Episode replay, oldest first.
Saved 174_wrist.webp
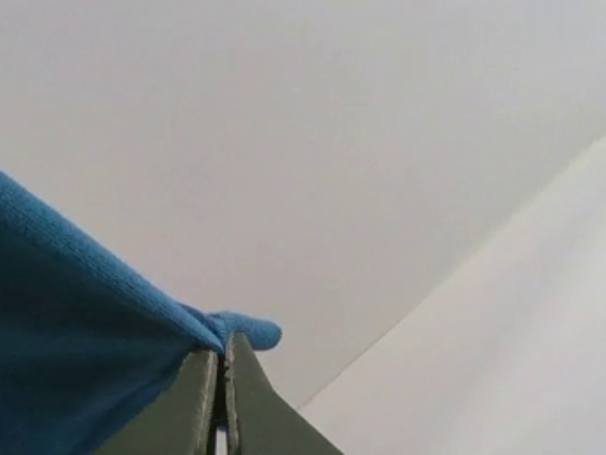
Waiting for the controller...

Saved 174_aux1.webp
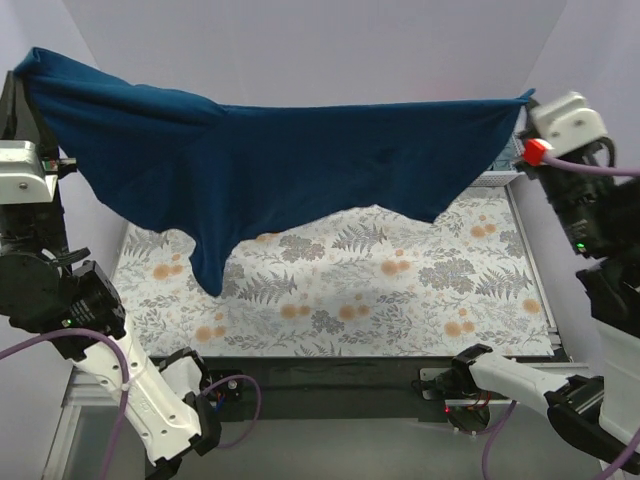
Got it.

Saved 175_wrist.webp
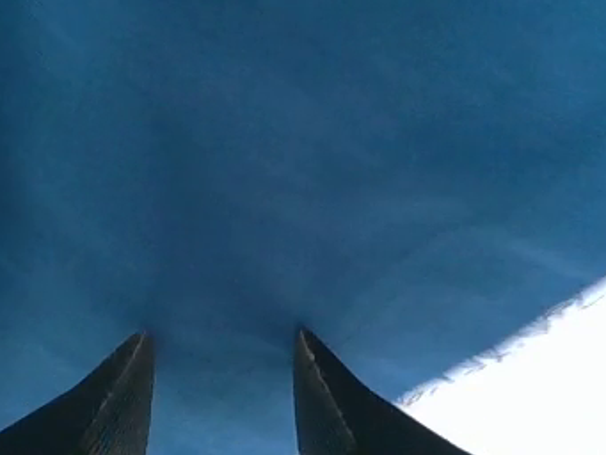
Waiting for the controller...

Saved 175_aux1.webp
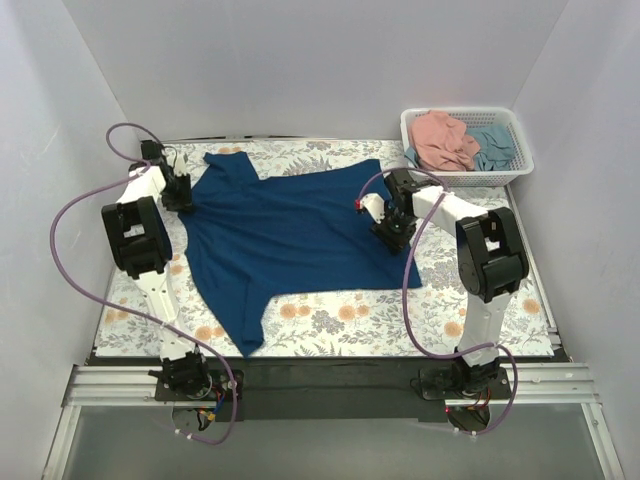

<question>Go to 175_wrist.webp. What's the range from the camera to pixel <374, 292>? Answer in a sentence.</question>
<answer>I'd say 5.8 inches.</answer>
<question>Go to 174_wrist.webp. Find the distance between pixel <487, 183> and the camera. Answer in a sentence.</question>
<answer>It's roughly 29.0 inches from the lens.</answer>
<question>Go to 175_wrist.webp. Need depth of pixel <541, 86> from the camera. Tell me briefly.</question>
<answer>Looks like 4.9 inches.</answer>
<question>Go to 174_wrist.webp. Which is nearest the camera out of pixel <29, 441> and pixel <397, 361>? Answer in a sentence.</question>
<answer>The nearer one is pixel <29, 441>.</answer>
